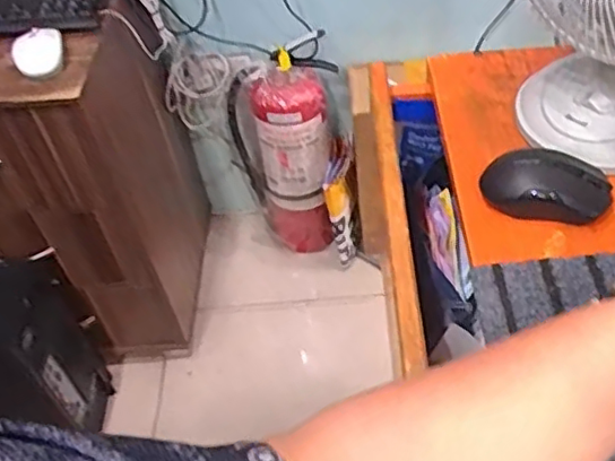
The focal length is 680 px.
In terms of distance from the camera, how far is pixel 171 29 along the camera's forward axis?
51.21 inches

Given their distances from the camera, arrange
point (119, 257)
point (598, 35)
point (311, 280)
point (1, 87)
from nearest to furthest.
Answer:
point (598, 35), point (1, 87), point (119, 257), point (311, 280)

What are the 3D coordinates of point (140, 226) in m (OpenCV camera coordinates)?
(-0.283, -0.005, 1.254)

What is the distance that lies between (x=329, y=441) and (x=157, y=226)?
1028 millimetres

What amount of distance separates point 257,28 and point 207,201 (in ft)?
1.912

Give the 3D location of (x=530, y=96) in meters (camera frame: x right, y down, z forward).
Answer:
(0.207, -0.123, 0.611)

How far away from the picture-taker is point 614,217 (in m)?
0.523

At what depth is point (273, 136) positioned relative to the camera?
1382 mm

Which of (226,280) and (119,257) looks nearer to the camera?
(119,257)

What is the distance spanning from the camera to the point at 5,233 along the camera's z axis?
3.982 ft

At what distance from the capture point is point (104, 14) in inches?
46.08

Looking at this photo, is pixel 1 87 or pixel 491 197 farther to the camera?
pixel 1 87

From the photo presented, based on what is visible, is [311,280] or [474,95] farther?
[311,280]

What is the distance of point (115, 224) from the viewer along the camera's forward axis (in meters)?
1.183

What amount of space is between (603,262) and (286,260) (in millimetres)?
1151

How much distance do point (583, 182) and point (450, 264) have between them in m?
0.171

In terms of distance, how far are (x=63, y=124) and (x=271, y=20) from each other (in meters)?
0.481

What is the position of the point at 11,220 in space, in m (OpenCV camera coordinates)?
(-0.466, -0.014, 1.182)

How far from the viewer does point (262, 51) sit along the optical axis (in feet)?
4.453

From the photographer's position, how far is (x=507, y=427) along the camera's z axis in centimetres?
32.6

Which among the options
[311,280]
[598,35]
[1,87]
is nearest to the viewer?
[598,35]

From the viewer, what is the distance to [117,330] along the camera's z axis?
1.378 meters
